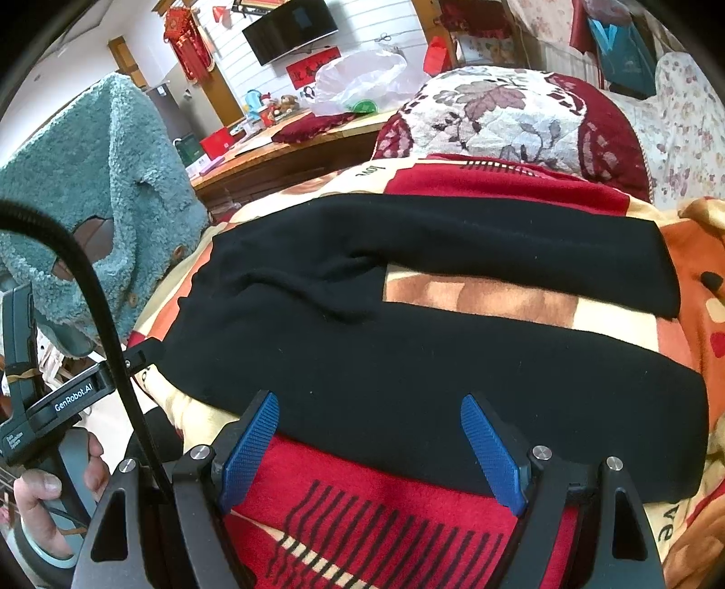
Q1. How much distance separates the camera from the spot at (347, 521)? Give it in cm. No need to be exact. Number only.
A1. 14

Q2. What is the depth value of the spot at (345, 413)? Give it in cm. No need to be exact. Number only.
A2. 17

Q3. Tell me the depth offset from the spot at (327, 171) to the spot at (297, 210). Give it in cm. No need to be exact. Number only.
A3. -50

